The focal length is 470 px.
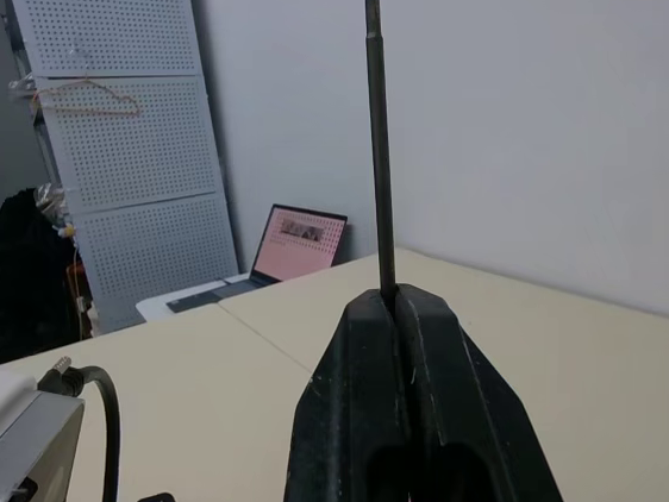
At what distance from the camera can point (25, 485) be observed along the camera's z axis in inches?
3.94

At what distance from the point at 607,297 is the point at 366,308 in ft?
2.07

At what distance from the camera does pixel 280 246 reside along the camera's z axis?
3.634ft

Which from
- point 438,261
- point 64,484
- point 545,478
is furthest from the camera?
point 438,261

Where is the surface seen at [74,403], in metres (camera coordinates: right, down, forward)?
(-0.069, 0.041, 0.124)

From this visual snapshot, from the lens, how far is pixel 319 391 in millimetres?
67

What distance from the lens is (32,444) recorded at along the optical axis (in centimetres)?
10.6

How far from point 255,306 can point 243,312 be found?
23 millimetres

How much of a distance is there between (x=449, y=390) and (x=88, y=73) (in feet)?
4.37

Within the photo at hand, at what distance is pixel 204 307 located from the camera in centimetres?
72.0

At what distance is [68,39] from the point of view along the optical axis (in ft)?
3.67

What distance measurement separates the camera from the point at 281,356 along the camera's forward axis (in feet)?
1.80

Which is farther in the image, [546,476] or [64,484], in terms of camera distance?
[64,484]

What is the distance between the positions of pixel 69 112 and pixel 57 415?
123.3 cm

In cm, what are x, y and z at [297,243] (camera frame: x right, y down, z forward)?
(-8.4, -1.7, 106.1)

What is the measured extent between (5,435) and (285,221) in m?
1.02

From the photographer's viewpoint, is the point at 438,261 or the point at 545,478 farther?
the point at 438,261

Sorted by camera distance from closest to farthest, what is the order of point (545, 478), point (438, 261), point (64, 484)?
point (545, 478)
point (64, 484)
point (438, 261)

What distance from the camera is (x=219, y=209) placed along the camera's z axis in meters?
1.40

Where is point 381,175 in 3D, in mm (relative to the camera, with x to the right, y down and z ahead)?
(9, -15, 91)

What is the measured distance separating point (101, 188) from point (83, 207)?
2.56 inches

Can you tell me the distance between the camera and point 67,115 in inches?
44.92
